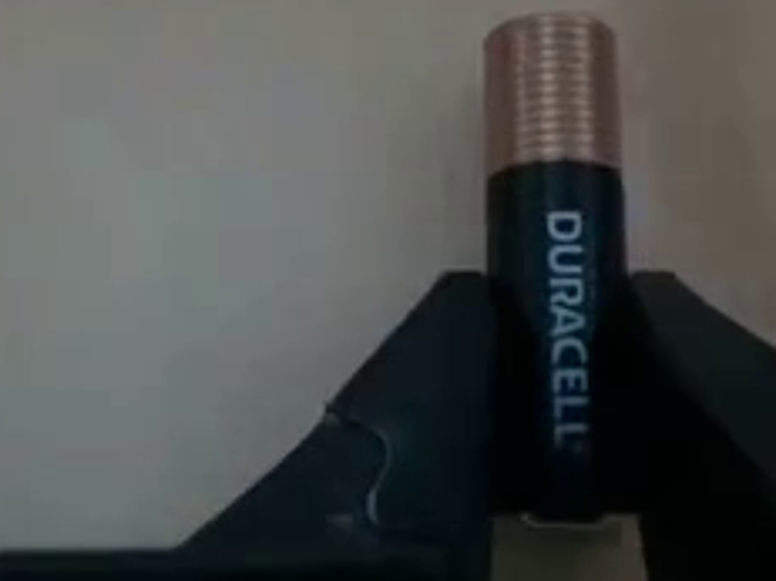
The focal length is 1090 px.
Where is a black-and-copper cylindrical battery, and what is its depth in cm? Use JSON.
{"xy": [555, 203], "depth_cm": 9.9}
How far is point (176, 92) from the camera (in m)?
0.118
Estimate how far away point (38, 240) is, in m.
0.112
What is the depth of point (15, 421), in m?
0.105
